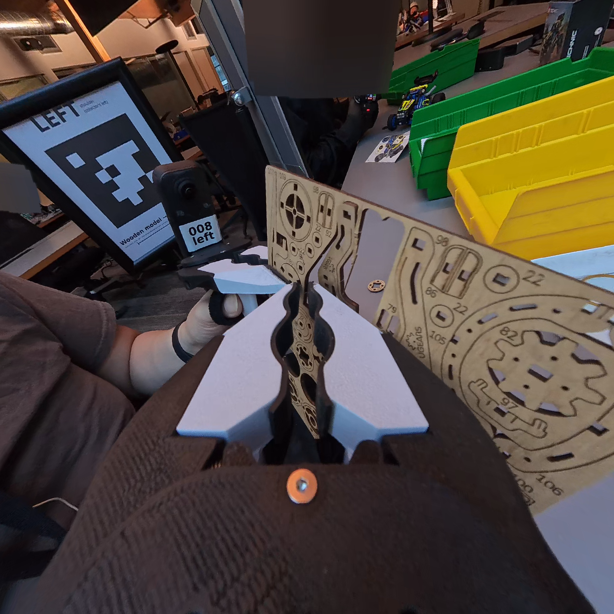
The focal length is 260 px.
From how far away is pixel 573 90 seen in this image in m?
0.30

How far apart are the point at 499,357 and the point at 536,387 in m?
0.01

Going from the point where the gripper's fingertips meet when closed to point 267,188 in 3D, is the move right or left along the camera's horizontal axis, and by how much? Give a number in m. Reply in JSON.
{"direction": "left", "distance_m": 0.021}

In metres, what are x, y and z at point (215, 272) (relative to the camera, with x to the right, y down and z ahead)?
(-0.068, -0.026, 0.193)

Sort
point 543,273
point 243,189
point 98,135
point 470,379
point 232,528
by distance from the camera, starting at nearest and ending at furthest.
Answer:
point 232,528
point 543,273
point 470,379
point 98,135
point 243,189

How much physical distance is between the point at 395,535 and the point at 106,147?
66.8 cm

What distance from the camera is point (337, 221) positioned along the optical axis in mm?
115

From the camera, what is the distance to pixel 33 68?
171.01 inches

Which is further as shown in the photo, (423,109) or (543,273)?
(423,109)

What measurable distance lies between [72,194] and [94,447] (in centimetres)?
45.4

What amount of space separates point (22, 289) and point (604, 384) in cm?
47.4

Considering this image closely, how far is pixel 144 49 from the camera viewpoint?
16.032 feet

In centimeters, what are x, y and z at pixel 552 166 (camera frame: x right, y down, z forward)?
(33.2, -19.0, 34.9)

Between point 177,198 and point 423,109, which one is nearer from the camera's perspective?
point 177,198

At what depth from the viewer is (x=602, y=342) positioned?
0.06 m

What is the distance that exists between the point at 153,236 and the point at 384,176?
1.782 feet

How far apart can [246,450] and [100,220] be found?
63.2cm

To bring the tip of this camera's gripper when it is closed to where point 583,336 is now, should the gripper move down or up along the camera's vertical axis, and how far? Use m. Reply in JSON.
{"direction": "down", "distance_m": 0.021}

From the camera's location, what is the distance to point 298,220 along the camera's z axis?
0.445ft

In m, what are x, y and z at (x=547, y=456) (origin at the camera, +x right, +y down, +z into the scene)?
(0.073, 0.045, 0.078)

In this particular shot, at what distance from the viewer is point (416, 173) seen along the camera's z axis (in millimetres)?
450

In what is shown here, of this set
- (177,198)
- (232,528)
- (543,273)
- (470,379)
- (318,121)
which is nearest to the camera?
(232,528)

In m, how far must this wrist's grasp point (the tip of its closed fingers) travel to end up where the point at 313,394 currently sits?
0.08

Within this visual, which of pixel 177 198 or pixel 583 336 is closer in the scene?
pixel 583 336

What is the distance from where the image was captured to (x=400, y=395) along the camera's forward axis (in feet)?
0.24

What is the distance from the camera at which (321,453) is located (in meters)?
0.20

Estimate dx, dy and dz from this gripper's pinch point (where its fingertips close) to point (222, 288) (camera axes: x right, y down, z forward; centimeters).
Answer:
(-6.1, 0.0, 3.7)
